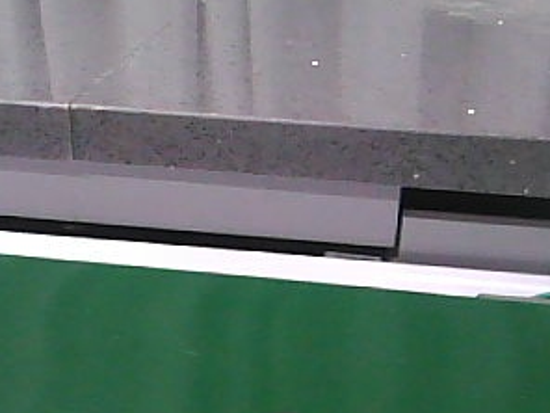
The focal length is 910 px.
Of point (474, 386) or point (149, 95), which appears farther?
point (149, 95)

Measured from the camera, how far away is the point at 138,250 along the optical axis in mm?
625

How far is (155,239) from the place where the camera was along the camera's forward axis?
64.8cm

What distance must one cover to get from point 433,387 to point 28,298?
0.597ft

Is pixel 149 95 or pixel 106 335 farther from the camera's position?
pixel 149 95

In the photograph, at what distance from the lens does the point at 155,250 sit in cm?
62.8

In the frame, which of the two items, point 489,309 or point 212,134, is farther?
point 212,134

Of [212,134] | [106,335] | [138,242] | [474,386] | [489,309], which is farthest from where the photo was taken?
[138,242]

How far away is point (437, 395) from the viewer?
35.1cm

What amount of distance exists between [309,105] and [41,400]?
0.34m

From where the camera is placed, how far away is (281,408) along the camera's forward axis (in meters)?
0.34

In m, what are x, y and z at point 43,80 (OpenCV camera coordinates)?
(-0.165, -0.089, 0.654)

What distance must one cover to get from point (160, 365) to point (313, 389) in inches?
2.43

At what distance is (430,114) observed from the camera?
0.62 meters

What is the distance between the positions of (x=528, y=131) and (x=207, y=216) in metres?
0.22

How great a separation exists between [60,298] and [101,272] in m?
0.03

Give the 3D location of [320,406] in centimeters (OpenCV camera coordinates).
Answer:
(1.7, 7.4, 33.9)

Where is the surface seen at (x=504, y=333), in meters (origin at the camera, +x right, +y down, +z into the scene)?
(0.099, 0.055, 0.397)

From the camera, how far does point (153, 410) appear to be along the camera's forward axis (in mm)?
333

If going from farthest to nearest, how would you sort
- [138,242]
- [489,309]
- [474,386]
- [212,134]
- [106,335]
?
1. [138,242]
2. [212,134]
3. [489,309]
4. [106,335]
5. [474,386]

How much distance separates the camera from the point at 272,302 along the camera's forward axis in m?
0.41

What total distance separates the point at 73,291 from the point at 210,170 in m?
0.21

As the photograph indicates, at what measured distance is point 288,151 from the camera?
1.956ft
